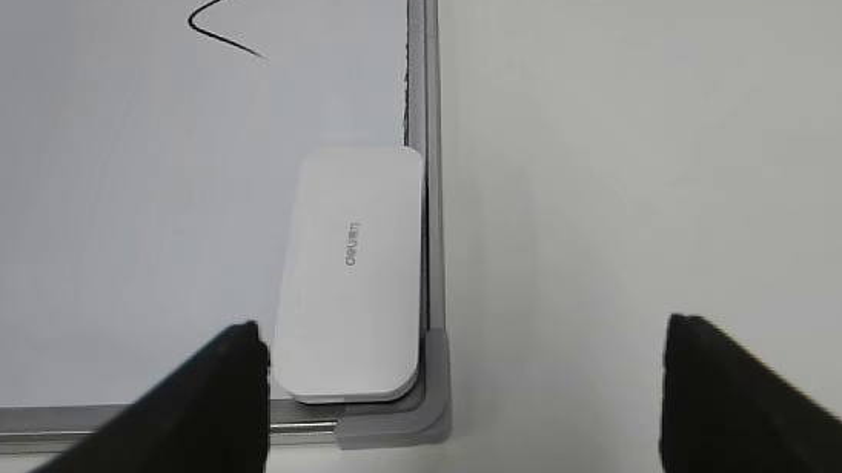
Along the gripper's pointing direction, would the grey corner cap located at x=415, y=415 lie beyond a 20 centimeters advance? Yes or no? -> No.
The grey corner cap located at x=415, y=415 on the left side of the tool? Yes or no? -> Yes.
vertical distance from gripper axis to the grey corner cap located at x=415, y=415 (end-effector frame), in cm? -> Down by 13.2 centimeters.
